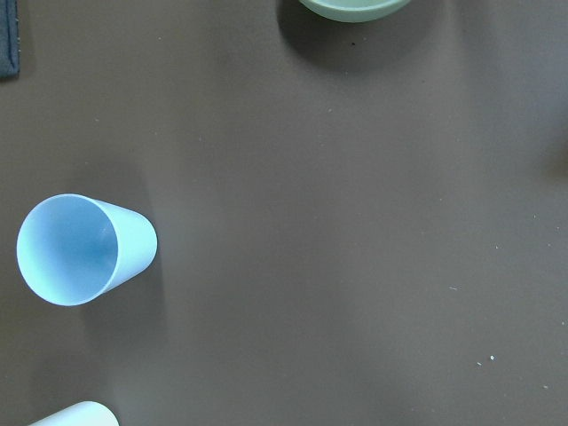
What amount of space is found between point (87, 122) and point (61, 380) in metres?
0.233

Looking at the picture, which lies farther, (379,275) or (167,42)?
(167,42)

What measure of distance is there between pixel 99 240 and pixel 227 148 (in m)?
0.140

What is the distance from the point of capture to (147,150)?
0.362m

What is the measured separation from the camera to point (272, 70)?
349mm

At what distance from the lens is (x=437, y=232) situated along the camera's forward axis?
1.076 ft

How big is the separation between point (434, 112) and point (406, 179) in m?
0.059

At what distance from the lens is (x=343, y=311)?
0.336 m

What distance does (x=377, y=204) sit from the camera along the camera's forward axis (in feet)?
1.098

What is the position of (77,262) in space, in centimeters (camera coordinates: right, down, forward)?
(-17.0, 4.1, 33.6)

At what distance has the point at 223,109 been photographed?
354 mm

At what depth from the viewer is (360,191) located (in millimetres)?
337

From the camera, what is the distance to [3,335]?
375mm

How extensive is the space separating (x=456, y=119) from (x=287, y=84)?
14.0cm

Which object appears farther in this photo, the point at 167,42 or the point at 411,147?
the point at 167,42

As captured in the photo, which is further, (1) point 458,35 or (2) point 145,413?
(2) point 145,413

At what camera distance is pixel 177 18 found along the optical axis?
1.187ft

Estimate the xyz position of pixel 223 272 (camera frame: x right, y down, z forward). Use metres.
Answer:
(-0.053, 0.052, 0.350)

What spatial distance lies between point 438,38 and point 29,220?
13.38 inches

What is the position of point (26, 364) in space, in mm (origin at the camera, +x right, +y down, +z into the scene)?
(-236, 139, 372)

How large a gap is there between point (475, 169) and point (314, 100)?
0.140 m
